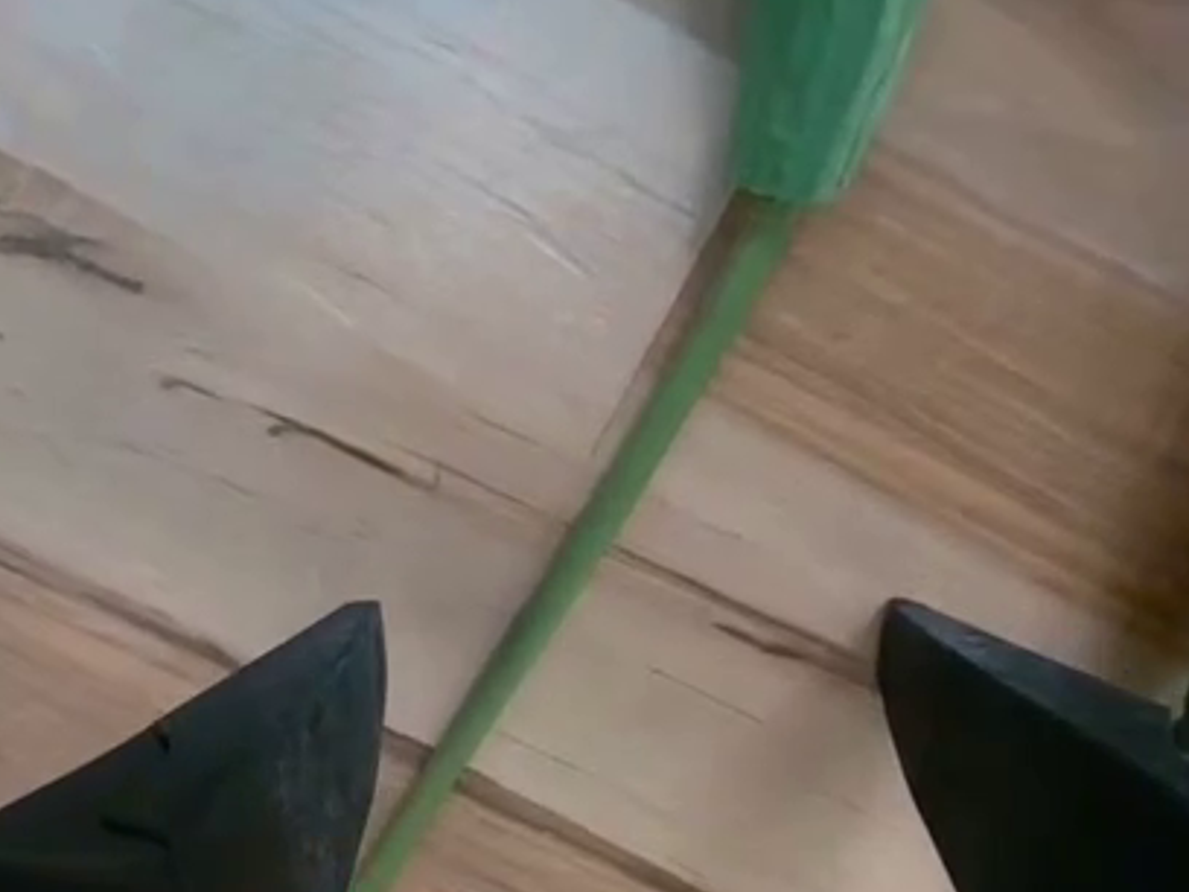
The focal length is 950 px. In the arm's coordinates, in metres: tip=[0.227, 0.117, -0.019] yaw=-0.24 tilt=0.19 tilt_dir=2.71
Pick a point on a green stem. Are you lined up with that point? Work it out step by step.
Green stem: pixel (572, 581)
Spot straight below the gripper: (653, 626)
Gap right in the picture ≈ -0.009 m
Gap up in the picture ≈ 0.005 m
Picture right, in the arm's axes = (cos(yaw), sin(yaw)) = (cos(-0.24), sin(-0.24)) = (0.971, -0.238)
Picture up, in the arm's axes = (-sin(yaw), cos(yaw)) = (0.238, 0.971)
Move = gap right · picture right + gap up · picture up = -0.009 · (0.971, -0.238) + 0.005 · (0.238, 0.971) = (-0.008, 0.007) m
Goal = tip + move = (0.227, 0.117) + (-0.008, 0.007) = (0.219, 0.124) m
Distance to move = √((-0.008)² + 0.007²) = 0.011 m
Lined up (within 0.02 m)? 0.011 < 0.02, so yes
